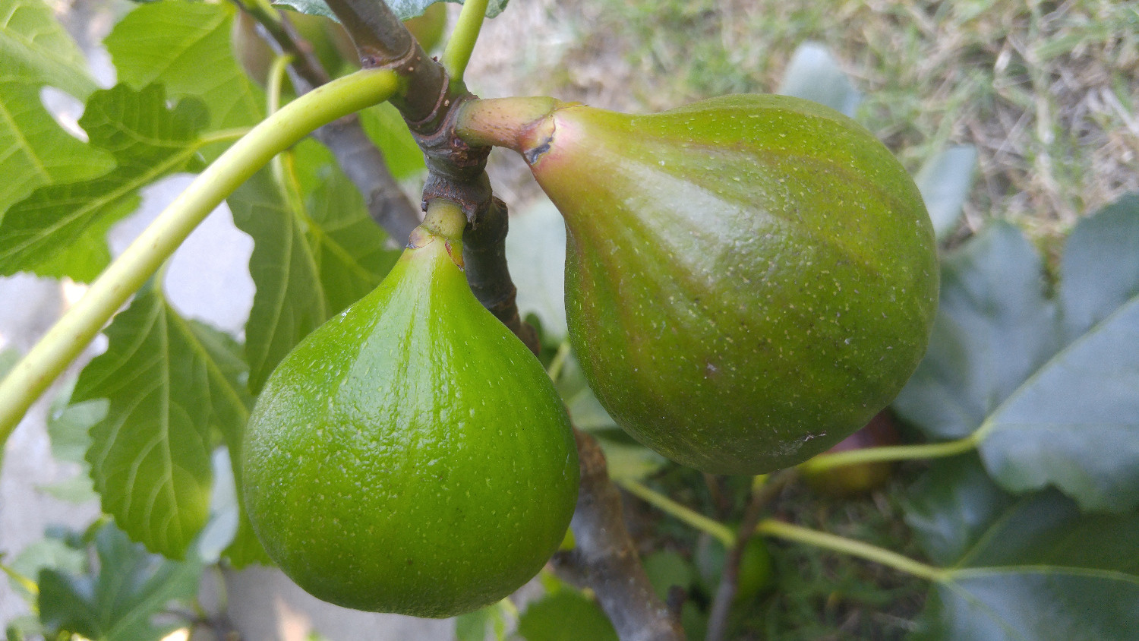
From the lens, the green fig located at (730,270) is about 14.4 cm away.
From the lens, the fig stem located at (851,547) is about 25.8 cm away.
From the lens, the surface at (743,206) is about 14.4 cm away.
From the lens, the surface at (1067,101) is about 29.6 cm away.
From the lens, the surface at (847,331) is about 14.7 cm away.
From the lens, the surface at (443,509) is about 14.5 cm away.
